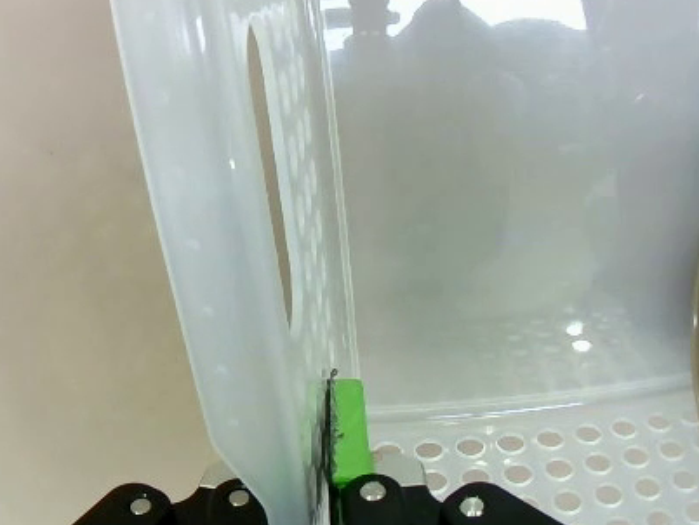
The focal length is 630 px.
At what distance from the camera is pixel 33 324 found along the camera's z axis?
0.198 m

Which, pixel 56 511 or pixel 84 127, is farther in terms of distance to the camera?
pixel 56 511

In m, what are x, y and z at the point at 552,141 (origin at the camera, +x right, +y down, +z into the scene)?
(0.055, -0.032, 0.162)

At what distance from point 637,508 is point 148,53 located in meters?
0.171

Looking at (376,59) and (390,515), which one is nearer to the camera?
(390,515)

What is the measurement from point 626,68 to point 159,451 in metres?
0.199

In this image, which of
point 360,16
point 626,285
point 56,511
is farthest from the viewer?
point 56,511

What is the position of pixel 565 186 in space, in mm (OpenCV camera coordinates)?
(60, -20, 167)

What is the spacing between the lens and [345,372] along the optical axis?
0.625ft

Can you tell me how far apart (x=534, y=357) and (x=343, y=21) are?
0.115 meters

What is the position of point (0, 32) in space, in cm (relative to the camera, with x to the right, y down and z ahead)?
(-10.1, -6.7, 15.5)

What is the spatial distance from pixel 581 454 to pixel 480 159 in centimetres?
10.0

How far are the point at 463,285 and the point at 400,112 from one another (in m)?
0.055

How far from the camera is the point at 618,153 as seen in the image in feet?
0.533

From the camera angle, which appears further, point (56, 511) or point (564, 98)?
point (56, 511)

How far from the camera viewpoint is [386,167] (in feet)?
0.551

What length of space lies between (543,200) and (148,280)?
0.390ft

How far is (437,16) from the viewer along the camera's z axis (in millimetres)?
149

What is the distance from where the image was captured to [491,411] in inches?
7.88

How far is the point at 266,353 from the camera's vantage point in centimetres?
9.3

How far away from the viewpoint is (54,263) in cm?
18.7

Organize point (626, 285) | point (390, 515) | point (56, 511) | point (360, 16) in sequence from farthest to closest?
point (56, 511) → point (626, 285) → point (360, 16) → point (390, 515)

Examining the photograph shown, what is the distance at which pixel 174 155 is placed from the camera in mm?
75
